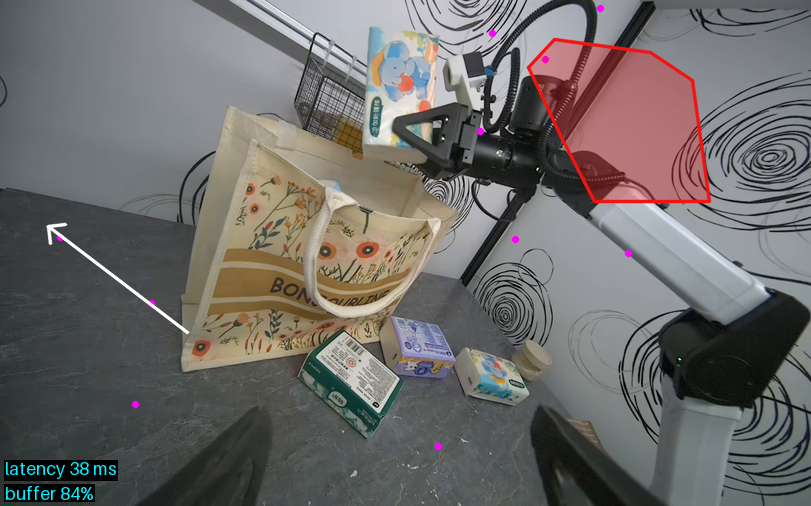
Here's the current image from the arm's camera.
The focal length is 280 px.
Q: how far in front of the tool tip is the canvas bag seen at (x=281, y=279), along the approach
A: 273 millimetres.
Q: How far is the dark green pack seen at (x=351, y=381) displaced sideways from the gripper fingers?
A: 76 millimetres to the left.
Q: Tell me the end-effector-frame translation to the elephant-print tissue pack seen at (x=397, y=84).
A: 6 millimetres to the left, 108 millimetres up, 336 millimetres forward.
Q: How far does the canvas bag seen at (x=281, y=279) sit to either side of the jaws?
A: 168 millimetres to the left.
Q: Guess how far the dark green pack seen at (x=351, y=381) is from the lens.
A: 418 millimetres.
